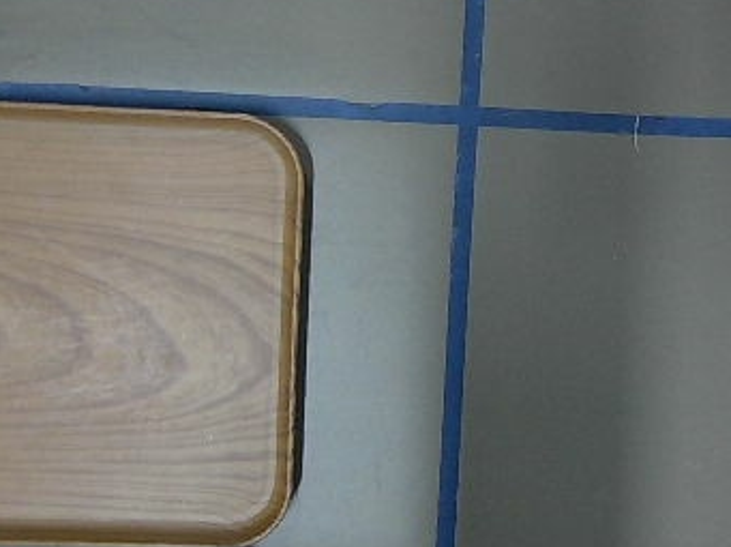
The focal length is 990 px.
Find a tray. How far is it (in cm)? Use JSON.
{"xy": [24, 314], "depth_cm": 50.0}
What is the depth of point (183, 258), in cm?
50.4
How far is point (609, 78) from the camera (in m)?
0.513
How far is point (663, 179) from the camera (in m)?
0.521
